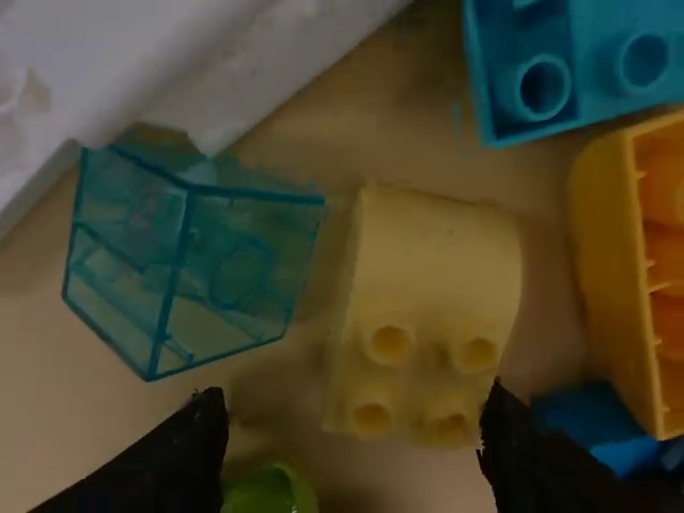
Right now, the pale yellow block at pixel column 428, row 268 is 1.6 in from the gripper tips.
